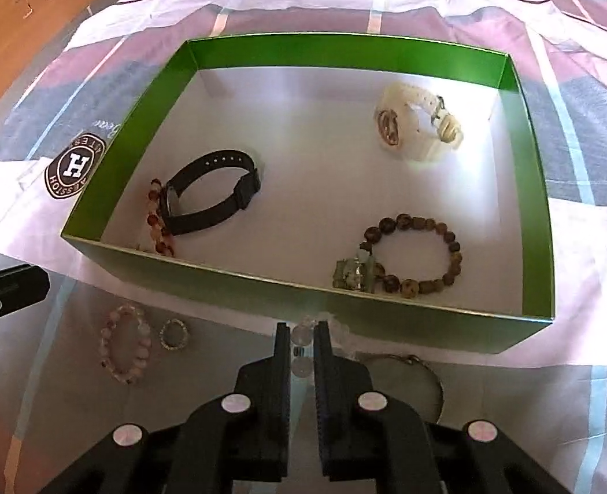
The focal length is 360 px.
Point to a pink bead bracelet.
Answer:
[126, 344]

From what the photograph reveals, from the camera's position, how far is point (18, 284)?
0.432 feet

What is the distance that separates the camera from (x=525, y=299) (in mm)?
161

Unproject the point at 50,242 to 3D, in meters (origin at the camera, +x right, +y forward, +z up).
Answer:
(-0.244, 0.280, 0.003)

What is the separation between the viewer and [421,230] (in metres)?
0.233

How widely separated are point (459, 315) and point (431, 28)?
14.12 inches

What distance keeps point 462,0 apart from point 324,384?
49.2 centimetres

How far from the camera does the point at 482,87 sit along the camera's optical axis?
0.241 meters

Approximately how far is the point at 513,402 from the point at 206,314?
0.673 feet

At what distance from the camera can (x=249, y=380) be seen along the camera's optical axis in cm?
9.0

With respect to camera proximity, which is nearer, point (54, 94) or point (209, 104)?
point (209, 104)

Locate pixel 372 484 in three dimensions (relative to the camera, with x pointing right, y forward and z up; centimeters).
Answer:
(3.9, 16.7, -13.5)

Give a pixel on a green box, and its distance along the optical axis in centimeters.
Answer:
(538, 213), 15.7 centimeters

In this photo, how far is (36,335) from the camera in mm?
238

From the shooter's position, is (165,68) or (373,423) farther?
(165,68)

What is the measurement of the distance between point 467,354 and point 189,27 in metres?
0.494

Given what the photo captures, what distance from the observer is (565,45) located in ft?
1.021

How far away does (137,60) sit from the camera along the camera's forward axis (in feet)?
1.288

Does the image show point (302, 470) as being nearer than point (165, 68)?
Yes
